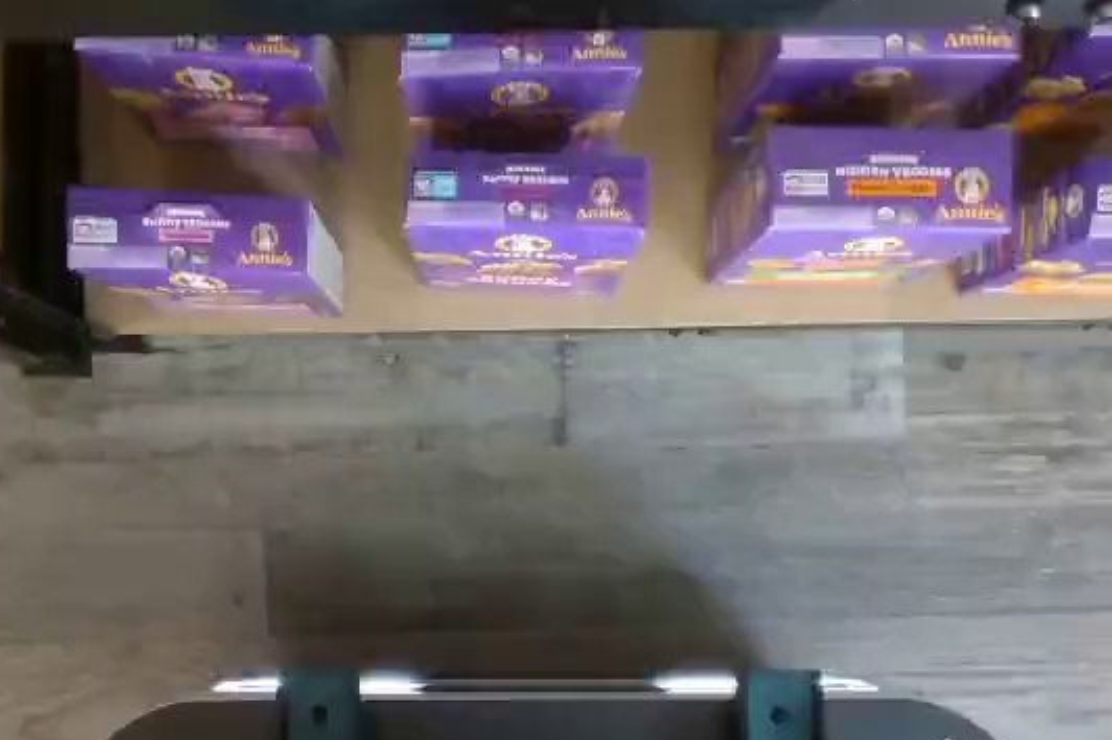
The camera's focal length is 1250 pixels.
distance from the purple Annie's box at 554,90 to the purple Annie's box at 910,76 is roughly 21 centimetres
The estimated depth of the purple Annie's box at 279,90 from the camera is 78 centimetres.
